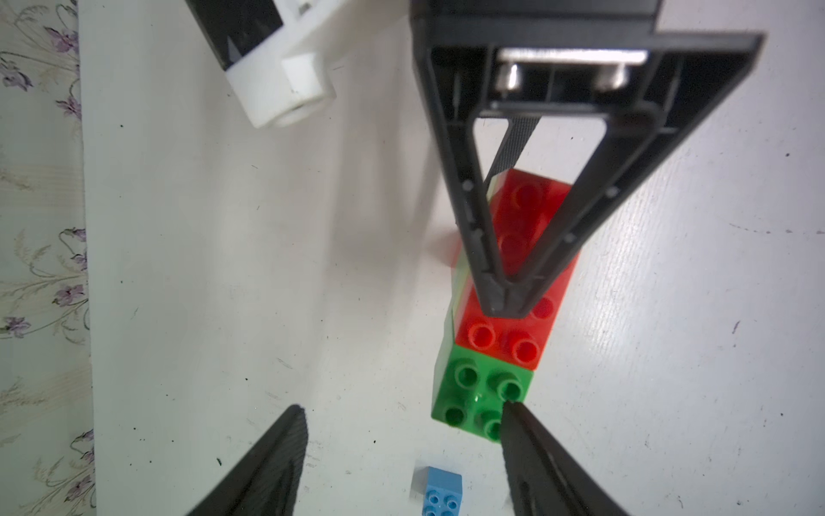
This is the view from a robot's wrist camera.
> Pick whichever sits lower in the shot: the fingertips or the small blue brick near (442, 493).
the small blue brick near (442, 493)
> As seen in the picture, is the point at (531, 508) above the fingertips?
no
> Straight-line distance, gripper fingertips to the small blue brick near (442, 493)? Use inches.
8.6 in
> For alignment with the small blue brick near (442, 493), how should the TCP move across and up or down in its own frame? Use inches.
1.2 in to the right / 8.0 in down
